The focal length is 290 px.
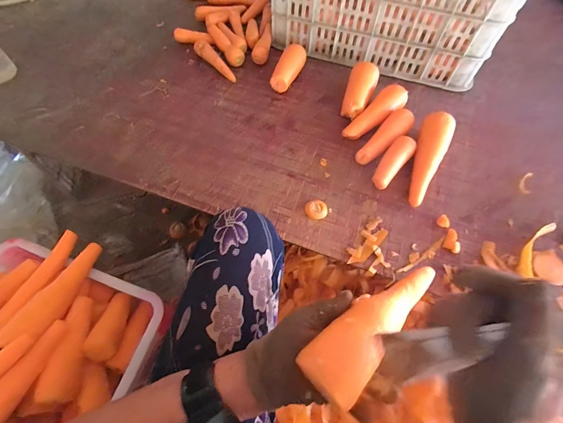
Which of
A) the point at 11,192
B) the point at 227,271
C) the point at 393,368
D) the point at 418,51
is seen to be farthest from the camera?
the point at 11,192

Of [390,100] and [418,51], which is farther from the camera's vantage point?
[418,51]

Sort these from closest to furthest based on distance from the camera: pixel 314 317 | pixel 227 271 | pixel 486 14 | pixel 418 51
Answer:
pixel 314 317 → pixel 227 271 → pixel 486 14 → pixel 418 51

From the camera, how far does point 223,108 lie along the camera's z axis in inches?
24.68

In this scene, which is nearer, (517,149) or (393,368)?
(393,368)

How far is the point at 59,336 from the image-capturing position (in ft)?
1.418

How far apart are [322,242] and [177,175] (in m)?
0.287

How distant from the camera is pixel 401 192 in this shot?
0.527 metres

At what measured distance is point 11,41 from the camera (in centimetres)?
71.7

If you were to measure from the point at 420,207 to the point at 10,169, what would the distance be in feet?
3.458

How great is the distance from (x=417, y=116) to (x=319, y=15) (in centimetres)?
31.6

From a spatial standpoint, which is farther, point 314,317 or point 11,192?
point 11,192

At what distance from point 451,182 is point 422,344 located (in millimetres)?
410

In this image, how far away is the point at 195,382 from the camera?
0.971 feet

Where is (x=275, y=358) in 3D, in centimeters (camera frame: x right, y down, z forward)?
(-0.6, 15.2, 29.9)

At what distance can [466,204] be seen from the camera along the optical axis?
20.56 inches

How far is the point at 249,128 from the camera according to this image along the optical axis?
599mm

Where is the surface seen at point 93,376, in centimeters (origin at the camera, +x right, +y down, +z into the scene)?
(-28.6, 25.2, 44.0)

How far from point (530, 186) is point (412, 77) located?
1.128ft

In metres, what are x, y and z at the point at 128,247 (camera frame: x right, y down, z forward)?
(-0.450, 0.105, 0.849)

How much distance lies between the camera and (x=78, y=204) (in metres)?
0.881

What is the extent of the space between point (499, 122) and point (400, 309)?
558 mm

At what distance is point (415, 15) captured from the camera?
58.7 centimetres
